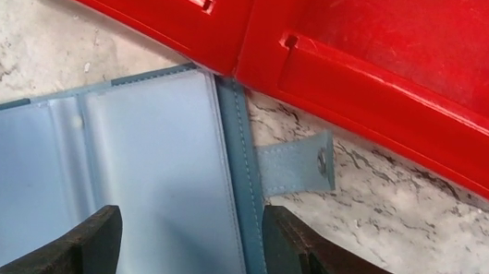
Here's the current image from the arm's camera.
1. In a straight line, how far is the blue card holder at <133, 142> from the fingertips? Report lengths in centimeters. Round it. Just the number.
5
